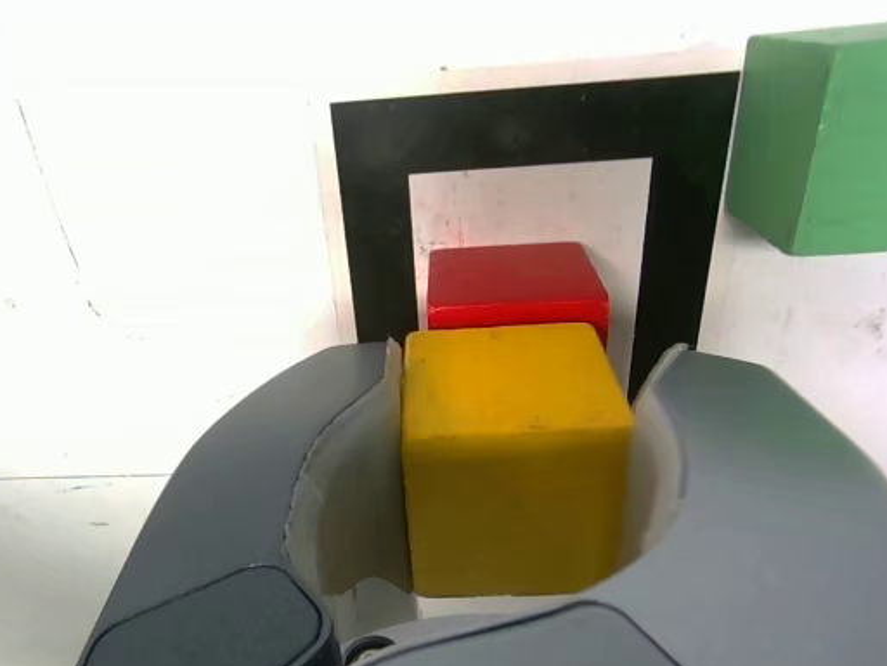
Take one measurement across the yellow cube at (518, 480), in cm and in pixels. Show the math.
Real size ≈ 5.4 cm
Endpoints: (514, 326), (521, 593)
Apparent size = √((521 − 514)² + (593 − 326)²) = 267 px
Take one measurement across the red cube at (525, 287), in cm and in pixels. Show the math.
Real size ≈ 4.2 cm
Endpoints: (428, 278), (608, 296)
Apparent size = √((608 − 428)² + (296 − 278)²) = 181 px
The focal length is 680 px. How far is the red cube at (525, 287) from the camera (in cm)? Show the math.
Depth = focal length × real size ÷ apparent size = 680 × 4.2 ÷ 181 = 15.8 cm
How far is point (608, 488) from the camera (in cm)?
11.5
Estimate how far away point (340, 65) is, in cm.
16.2
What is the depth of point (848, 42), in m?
0.120
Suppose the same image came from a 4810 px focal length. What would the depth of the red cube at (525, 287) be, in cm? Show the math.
Depth = focal length × real size ÷ apparent size = 4810 × 4.2 ÷ 181 = 111.6 cm
